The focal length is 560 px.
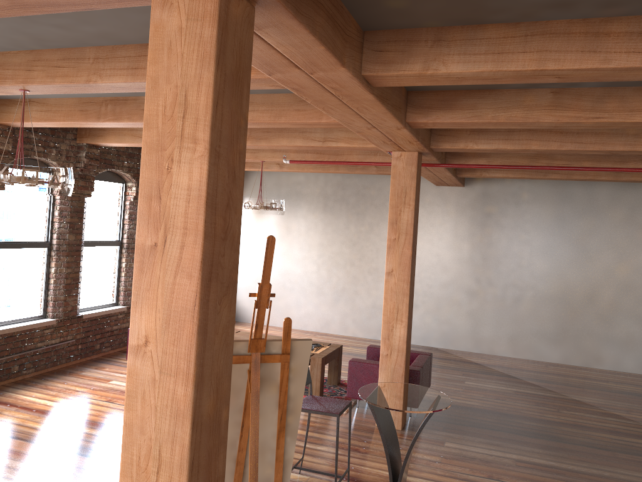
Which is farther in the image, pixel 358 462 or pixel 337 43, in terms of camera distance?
pixel 358 462

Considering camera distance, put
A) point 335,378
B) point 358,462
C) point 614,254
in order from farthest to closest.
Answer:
point 614,254 → point 335,378 → point 358,462

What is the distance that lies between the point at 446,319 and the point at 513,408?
346 centimetres

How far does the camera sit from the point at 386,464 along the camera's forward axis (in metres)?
5.21

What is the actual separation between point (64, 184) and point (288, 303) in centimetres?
770

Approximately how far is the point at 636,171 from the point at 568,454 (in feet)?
10.3

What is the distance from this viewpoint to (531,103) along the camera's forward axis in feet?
14.4

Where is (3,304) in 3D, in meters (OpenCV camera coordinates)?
(-3.99, 1.12, 6.99)

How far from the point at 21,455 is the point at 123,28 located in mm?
3855

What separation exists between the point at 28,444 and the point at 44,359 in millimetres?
2489

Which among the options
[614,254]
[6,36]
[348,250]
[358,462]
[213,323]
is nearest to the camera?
[213,323]

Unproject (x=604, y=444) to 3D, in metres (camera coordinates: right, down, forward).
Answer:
(3.10, 2.51, 6.08)

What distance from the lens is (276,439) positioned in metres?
3.22

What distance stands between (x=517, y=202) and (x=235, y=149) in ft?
29.4

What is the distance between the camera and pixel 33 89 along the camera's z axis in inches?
171

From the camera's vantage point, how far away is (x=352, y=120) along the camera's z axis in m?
4.60

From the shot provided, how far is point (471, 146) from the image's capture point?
5.97 metres

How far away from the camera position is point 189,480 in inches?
77.9

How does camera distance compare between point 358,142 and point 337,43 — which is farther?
point 358,142

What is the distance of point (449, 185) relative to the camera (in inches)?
411

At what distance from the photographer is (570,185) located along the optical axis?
32.6 feet

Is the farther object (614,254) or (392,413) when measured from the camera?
(614,254)

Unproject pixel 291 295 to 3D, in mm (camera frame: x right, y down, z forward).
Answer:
(-622, 1682, 11604)
